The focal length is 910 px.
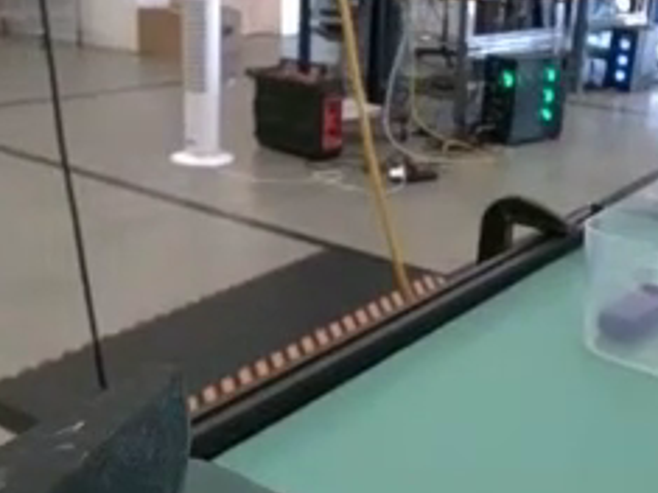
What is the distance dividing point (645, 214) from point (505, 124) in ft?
14.316

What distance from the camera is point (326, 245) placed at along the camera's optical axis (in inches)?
130.41

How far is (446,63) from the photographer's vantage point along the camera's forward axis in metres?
4.973

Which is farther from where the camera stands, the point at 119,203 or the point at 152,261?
the point at 119,203

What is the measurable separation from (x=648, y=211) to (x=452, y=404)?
1.005 ft

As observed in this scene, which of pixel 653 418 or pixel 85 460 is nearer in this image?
pixel 85 460

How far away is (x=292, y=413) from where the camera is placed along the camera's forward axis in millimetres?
482

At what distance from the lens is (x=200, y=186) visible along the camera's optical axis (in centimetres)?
391.5

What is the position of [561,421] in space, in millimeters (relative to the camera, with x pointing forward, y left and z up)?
(480, -126, -94)

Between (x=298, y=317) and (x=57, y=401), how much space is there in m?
0.757

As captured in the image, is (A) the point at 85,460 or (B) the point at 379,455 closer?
(A) the point at 85,460

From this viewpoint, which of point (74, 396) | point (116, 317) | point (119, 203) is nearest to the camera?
point (74, 396)

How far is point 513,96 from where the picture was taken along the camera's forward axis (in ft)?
16.157

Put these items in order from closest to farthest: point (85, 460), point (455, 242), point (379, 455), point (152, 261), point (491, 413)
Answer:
1. point (85, 460)
2. point (379, 455)
3. point (491, 413)
4. point (152, 261)
5. point (455, 242)

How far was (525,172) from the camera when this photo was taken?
14.184ft

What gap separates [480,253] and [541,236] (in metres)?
0.062

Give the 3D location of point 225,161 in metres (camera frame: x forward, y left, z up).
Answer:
(4.315, 0.475, 0.399)

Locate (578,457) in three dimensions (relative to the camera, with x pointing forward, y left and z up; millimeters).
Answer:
(447, -126, -107)

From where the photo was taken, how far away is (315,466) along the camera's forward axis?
1.433 ft

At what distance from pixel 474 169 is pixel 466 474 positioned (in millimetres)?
3946

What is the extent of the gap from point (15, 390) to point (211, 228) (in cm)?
124.8

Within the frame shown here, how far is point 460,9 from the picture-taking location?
4825 millimetres

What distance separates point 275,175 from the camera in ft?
13.582
